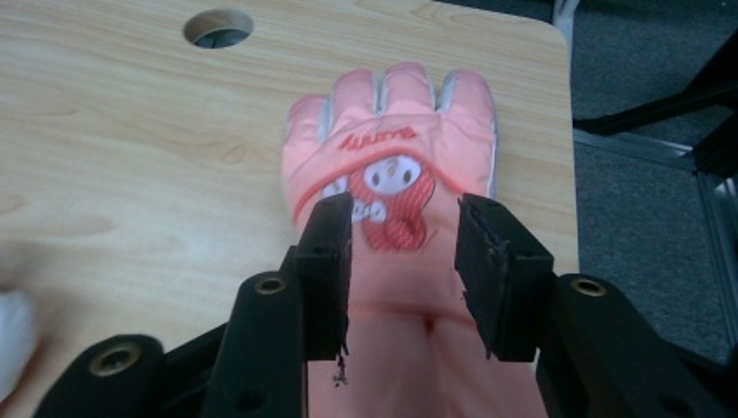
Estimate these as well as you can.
What is the depth value of the wooden table at <131, 157>, in m? A rough figure will do. Answer in JSON.
Answer:
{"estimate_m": 0.21}
how far between the pink glove at <395, 175> and point <587, 80>
Use m. A rough figure will do. Answer in JSON.
Answer:
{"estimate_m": 1.31}
How far from the camera would you say the pink glove at <395, 175> is, in m? A rough figure will do. Answer in JSON.
Answer:
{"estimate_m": 0.15}
In this image, which is closer: point <185, 357> or point <587, 80>? Answer in JSON.
Answer:
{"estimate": "point <185, 357>"}
Please tell me whether point <427, 46> or point <700, 79> is farther from the camera. Answer in JSON.
Answer:
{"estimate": "point <700, 79>"}
